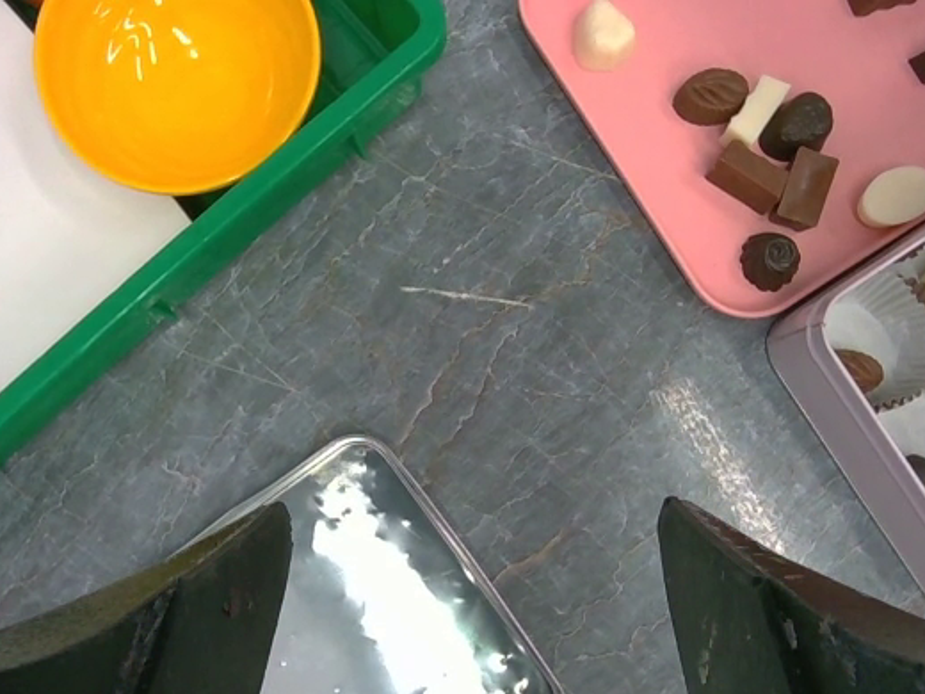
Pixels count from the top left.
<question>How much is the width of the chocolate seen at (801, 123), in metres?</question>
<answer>0.027 m.</answer>
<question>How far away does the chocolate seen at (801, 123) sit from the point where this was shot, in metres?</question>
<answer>0.340 m.</answer>
